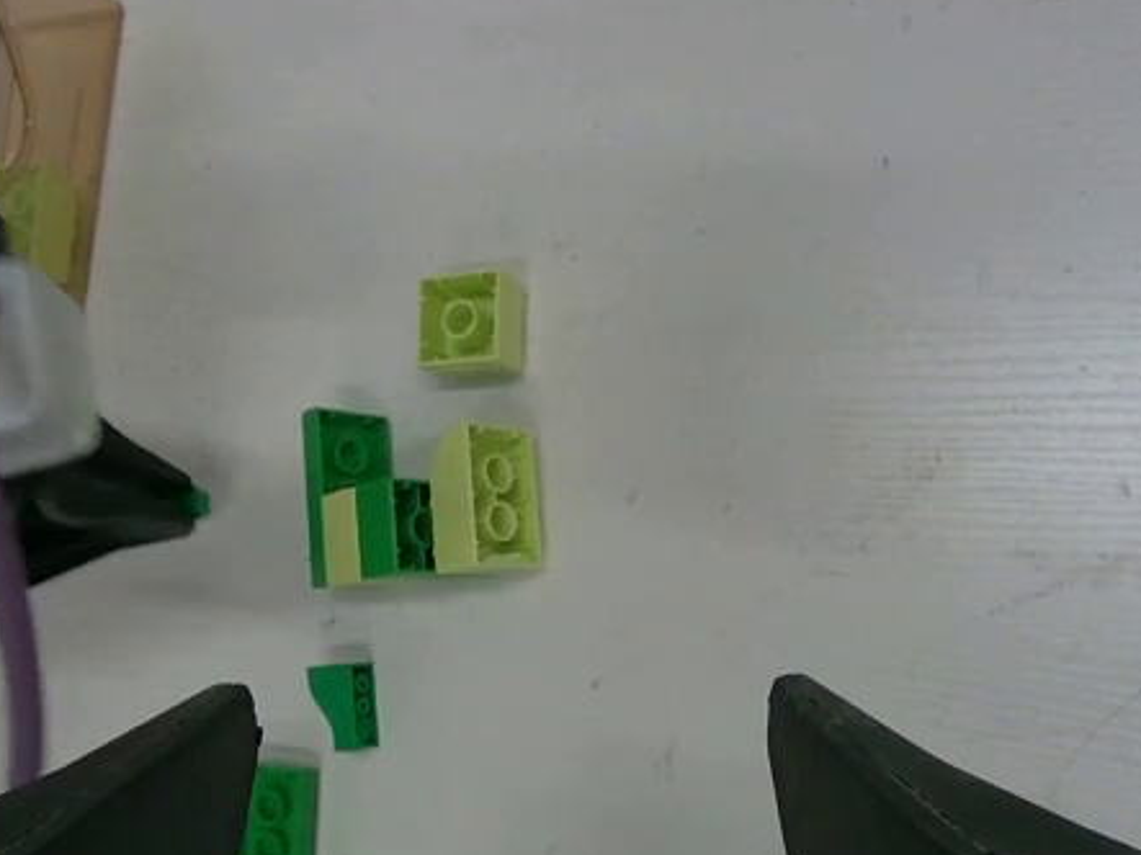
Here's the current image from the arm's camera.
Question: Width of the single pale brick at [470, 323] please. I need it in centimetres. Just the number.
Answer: 3.7

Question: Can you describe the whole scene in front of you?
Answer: I see a pale, slightly speckled tabletop with dark green and light green toy bricks on it, some of them grouped together. A tan container with a light green brick inside is at the upper left, and a white and black device with a purple cable reaches in from the left. My own two dark gripper fingers show at the bottom.

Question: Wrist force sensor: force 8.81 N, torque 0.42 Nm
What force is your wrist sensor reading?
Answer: My wrist sensor reads a force of 8.81 N.

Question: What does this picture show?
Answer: It shows green and light green toy bricks on a pale tabletop, with part of a tan container in the corner.

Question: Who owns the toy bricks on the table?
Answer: I can't tell who owns them from a photo.

